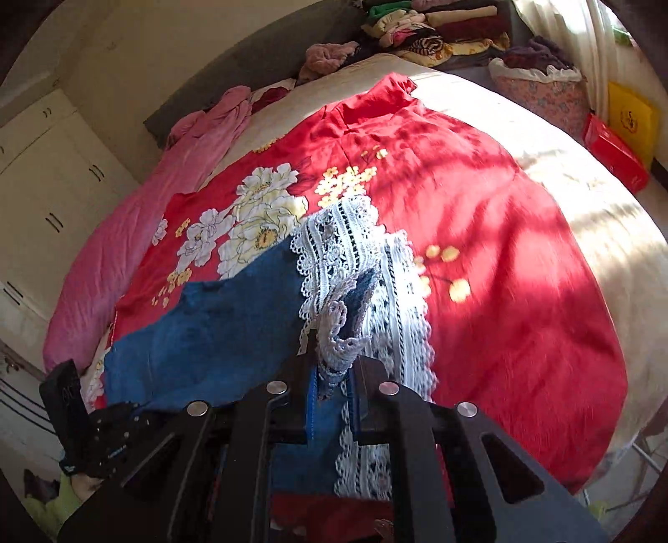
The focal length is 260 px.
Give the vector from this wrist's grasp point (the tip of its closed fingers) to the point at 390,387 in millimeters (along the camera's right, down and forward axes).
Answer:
(18, 0, -53)

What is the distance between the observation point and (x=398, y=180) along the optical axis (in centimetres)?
27.0

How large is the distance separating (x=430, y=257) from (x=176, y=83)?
8.463ft

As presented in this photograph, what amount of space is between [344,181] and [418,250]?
0.590ft

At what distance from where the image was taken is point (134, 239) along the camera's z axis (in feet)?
1.992

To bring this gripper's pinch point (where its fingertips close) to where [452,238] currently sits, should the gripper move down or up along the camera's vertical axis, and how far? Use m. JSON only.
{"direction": "up", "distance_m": 0.068}

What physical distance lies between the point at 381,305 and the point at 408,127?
289 millimetres

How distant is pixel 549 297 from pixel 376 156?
11.31 inches

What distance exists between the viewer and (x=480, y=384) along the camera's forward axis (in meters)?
0.123

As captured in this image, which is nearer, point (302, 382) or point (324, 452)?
point (302, 382)

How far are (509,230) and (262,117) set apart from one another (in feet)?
4.465

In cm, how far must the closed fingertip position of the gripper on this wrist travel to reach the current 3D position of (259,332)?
12.6

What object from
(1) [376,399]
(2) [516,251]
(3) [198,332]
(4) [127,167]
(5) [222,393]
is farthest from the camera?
(4) [127,167]

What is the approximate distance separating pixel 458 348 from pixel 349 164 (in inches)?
12.25

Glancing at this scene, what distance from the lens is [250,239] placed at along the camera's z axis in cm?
35.6

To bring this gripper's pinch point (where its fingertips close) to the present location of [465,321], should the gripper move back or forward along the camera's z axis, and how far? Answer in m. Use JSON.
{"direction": "forward", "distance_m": 0.026}

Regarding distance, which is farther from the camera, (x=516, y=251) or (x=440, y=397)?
(x=516, y=251)

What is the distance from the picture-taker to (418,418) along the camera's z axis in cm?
6.1

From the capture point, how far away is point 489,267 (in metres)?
0.167

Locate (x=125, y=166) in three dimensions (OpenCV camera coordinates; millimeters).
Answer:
(-2381, -1248, 2051)

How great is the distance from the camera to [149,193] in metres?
0.687

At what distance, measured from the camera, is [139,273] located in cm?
51.7

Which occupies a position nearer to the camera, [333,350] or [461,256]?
[333,350]

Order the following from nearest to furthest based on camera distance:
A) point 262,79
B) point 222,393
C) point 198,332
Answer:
point 222,393
point 198,332
point 262,79

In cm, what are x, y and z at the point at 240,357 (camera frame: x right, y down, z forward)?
(-8.8, 8.1, 23.0)

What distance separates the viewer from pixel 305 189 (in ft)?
1.227

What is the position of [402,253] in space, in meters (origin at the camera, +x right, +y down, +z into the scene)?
(0.060, -0.018, 0.211)
